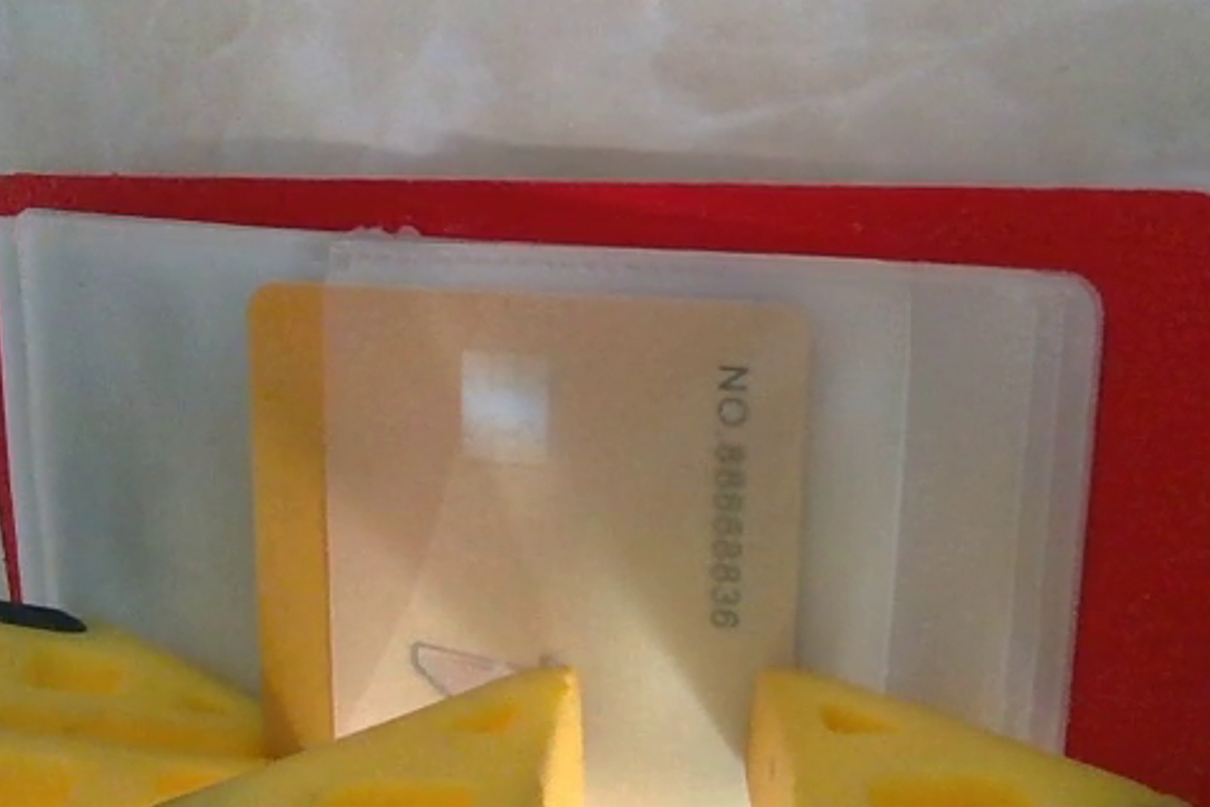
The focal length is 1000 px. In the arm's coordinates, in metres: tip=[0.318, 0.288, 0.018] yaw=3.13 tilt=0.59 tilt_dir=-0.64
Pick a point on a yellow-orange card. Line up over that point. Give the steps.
Yellow-orange card: at (528, 483)
Spot straight below the gripper: (674, 717)
Error right in the picture ≈ -0.014 m
Error up in the picture ≈ 0.022 m
Picture right, in the arm's axes = (cos(yaw), sin(yaw)) = (cos(3.13), sin(3.13)) = (-1.000, 0.012)
Picture up, in the arm's axes = (-sin(yaw), cos(yaw)) = (-0.012, -1.000)
Move = error right * picture right + error up * picture up = -0.014 * (-1.000, 0.012) + 0.022 * (-0.012, -1.000) = (0.014, -0.022) m
New position = tip + move = (0.318, 0.288) + (0.014, -0.022) = (0.332, 0.266) m
Length of the move = sqrt(0.014^2 + (-0.022)^2) = 0.026 m
Lined up already (within 0.02 m)? 0.026 >= 0.02, so no
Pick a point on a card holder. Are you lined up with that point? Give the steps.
Card holder: at (1163, 356)
Spot straight below the gripper: (674, 717)
Error right in the picture ≈ 0.039 m
Error up in the picture ≈ 0.035 m
Picture right, in the arm's axes = (cos(yaw), sin(yaw)) = (cos(3.13), sin(3.13)) = (-1.000, 0.012)
Picture up, in the arm's axes = (-sin(yaw), cos(yaw)) = (-0.012, -1.000)
Move = error right * picture right + error up * picture up = 0.039 * (-1.000, 0.012) + 0.035 * (-0.012, -1.000) = (-0.039, -0.035) m
New position = tip + move = (0.318, 0.288) + (-0.039, -0.035) = (0.279, 0.253) m
Length of the move = sqrt((-0.039)^2 + (-0.035)^2) = 0.052 m
Lined up (within 0.02 m)? 0.052 >= 0.02, so no
